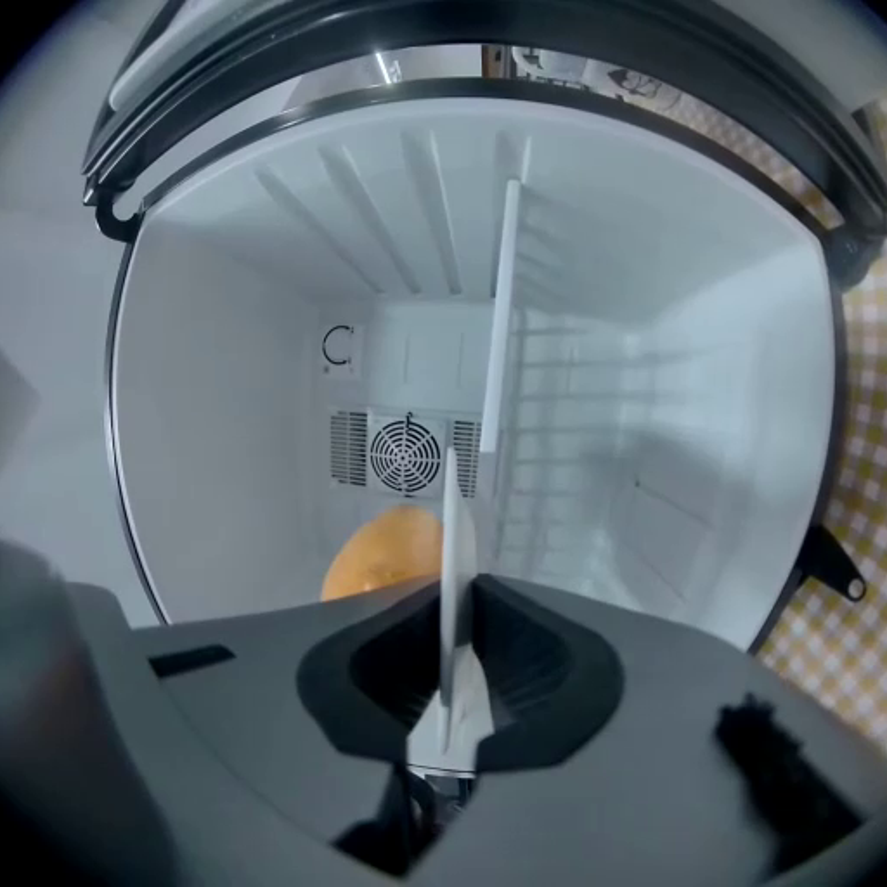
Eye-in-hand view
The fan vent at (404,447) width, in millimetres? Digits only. 82
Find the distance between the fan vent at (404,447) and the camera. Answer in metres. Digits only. 0.285
